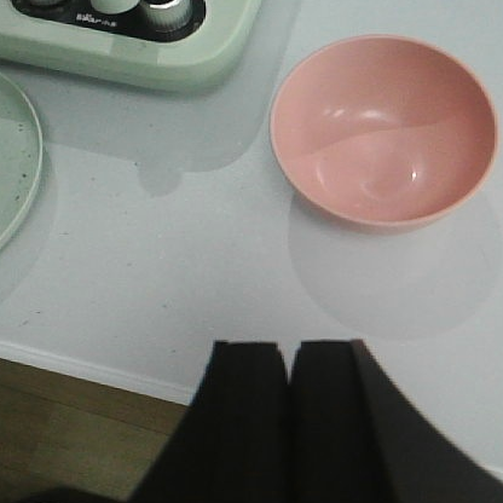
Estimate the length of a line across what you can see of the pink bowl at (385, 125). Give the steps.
Actual size: about 13.7 cm
Edges: (284, 82), (483, 181)
Size in the image = sqrt((483 - 284)^2 + (181 - 82)^2) = 222 px
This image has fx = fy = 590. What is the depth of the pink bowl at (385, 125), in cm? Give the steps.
Depth = focal length * actual size / size in the image = 590 * 13.7 / 222 = 36.4 cm
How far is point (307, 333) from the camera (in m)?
0.362
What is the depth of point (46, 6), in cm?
39.7
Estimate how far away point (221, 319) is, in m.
0.366
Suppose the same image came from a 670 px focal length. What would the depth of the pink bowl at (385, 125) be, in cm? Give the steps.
Depth = focal length * actual size / size in the image = 670 * 13.7 / 222 = 41.3 cm
